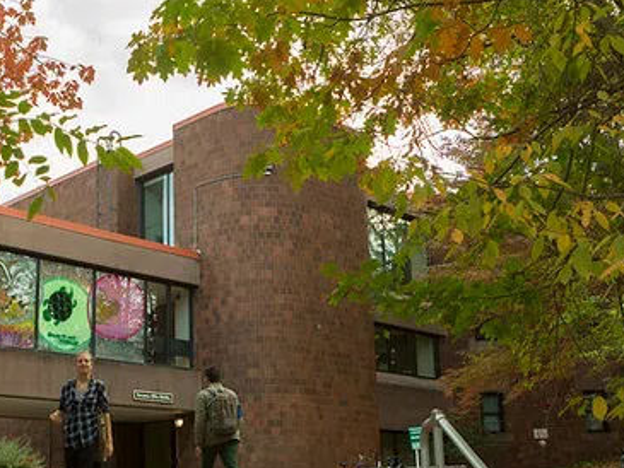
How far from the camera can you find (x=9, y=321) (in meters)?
25.0

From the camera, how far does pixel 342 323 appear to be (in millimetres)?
30152

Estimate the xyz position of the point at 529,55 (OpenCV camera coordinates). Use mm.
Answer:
(1719, -1428, 8743)

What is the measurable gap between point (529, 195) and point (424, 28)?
149cm

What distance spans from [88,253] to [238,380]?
16.8 ft

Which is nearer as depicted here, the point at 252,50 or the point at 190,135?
the point at 252,50

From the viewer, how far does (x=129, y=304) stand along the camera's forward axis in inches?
1105

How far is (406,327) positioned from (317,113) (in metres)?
30.3

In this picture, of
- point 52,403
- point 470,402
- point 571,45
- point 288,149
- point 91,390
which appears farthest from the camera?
point 470,402

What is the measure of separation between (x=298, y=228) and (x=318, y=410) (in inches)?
192

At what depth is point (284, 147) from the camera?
25.1 feet

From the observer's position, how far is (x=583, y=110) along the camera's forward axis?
646 centimetres

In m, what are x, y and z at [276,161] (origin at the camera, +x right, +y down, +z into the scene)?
(-0.24, -0.48, 7.18)

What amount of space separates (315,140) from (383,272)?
1.94m

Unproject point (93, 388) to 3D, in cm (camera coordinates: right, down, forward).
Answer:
(-206, 146, 1014)

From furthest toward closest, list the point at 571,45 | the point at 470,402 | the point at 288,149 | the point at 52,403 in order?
the point at 470,402
the point at 52,403
the point at 288,149
the point at 571,45

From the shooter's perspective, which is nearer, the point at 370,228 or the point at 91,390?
the point at 91,390

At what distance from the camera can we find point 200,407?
43.6 feet

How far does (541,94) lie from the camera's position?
8.13 metres

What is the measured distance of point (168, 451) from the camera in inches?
1201

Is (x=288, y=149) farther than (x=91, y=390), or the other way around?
(x=91, y=390)

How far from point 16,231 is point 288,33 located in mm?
20004

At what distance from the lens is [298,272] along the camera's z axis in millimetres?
29200
